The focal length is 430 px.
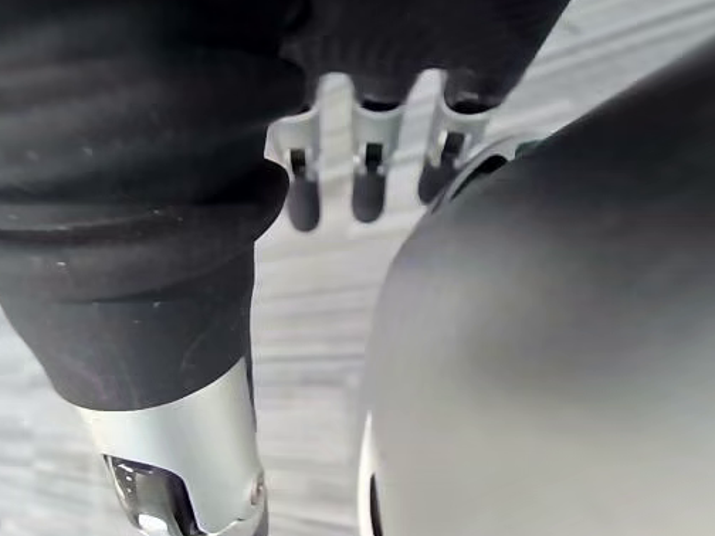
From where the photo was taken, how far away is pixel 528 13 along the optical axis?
8.1 cm

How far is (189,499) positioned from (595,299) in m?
0.086

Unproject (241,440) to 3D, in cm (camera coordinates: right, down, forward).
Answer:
(-2.0, 3.0, 7.3)

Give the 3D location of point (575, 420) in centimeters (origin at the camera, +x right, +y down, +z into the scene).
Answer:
(4.4, 3.1, 8.6)

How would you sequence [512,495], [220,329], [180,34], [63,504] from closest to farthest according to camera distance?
[180,34] < [220,329] < [512,495] < [63,504]

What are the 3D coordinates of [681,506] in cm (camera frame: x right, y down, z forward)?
(5.4, 4.0, 7.1)

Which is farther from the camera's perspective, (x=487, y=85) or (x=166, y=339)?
(x=487, y=85)

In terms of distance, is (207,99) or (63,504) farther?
(63,504)

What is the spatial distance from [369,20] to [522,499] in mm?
99

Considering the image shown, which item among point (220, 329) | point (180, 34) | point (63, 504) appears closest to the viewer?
point (180, 34)

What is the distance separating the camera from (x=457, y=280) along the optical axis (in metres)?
0.120

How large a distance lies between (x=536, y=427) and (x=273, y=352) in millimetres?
593

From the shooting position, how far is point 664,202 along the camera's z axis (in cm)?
9.0

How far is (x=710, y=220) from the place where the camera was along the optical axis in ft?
0.270

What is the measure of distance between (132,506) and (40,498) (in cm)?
115.8

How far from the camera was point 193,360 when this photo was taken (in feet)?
0.204

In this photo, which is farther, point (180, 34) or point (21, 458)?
point (21, 458)

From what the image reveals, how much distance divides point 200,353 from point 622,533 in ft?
0.264

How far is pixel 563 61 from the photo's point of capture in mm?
508

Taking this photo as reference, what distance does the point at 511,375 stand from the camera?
3.91 inches

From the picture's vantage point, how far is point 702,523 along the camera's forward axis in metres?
0.068

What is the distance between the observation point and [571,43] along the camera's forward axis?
506 mm

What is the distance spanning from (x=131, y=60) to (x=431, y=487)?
108 mm
